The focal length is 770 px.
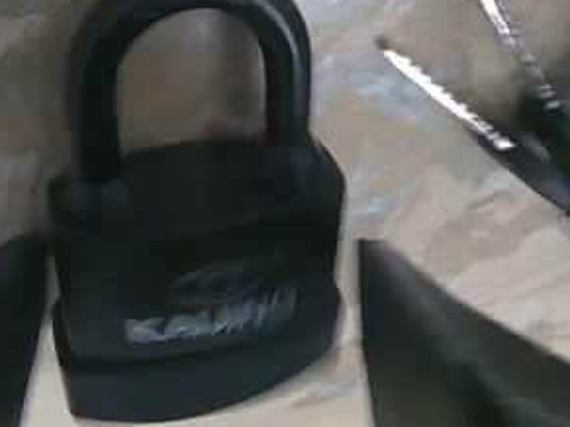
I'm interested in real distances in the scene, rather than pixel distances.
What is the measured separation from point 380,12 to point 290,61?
27mm

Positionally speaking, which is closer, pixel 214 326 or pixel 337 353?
pixel 214 326

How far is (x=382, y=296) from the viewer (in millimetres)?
119

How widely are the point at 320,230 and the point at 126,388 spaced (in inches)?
1.75

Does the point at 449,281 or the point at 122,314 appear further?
the point at 449,281

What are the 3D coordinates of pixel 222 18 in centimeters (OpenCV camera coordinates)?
(-1.1, -3.4, 13.0)

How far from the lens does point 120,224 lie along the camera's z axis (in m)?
0.126

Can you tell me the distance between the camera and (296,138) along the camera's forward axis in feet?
0.447

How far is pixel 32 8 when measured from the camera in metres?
0.116

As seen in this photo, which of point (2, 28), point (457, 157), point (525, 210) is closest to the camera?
point (2, 28)

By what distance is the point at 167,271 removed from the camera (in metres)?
0.128

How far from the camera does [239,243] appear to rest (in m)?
0.130

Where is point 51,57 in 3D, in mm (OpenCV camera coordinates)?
(-39, -26, 123)

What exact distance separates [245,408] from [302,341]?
0.077 m

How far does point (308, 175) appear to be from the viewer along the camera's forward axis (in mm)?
136

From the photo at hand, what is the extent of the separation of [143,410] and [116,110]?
56 millimetres

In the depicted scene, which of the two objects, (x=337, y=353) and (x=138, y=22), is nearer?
(x=138, y=22)

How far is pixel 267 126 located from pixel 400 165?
0.048m

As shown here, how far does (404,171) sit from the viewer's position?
177 mm

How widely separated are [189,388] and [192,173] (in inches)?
1.57

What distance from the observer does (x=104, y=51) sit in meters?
0.117

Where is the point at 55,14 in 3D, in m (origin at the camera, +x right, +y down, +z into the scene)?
(-0.037, -0.032, 0.118)

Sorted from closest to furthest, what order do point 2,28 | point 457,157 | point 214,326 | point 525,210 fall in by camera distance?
point 2,28 → point 214,326 → point 457,157 → point 525,210
